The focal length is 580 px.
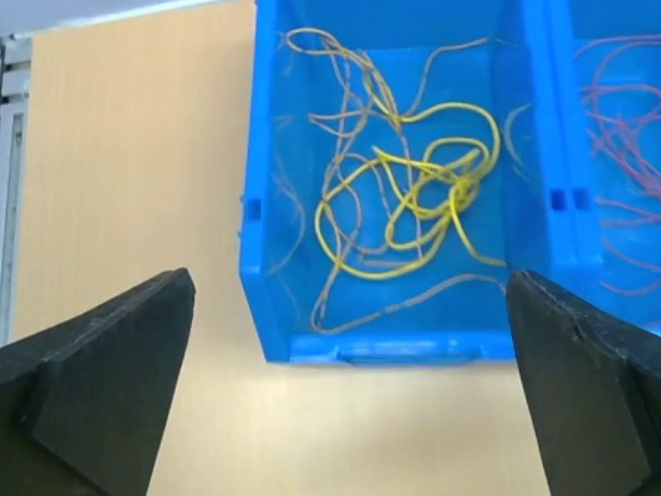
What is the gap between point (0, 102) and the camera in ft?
1.552

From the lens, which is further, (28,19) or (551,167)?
(28,19)

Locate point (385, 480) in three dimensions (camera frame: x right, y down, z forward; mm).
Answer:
(33, 134, 339)

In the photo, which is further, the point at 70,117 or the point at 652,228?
the point at 70,117

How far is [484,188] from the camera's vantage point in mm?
371

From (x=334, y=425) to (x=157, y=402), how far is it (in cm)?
23.7

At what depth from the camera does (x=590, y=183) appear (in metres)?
0.254

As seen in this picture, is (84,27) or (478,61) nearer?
(478,61)

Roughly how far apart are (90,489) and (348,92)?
0.342 m

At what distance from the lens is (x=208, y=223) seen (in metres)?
0.399

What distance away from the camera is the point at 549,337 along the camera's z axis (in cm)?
11.4

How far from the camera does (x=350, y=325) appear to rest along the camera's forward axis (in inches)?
14.13

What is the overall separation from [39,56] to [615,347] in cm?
48.9

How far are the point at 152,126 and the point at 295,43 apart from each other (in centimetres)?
14.1

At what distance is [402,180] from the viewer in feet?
1.248

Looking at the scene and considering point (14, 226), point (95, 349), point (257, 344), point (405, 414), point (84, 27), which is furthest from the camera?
point (84, 27)

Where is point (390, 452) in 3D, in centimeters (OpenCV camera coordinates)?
(3.6, 12.0, 34.3)

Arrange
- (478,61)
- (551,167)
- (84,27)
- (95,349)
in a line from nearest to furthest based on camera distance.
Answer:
(95,349)
(551,167)
(478,61)
(84,27)

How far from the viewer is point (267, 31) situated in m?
0.301

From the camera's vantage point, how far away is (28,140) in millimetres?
438

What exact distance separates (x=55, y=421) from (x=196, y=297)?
29.9 centimetres

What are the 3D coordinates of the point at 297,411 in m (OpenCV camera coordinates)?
(-0.020, 0.098, 0.357)

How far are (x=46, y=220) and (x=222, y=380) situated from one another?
0.569ft
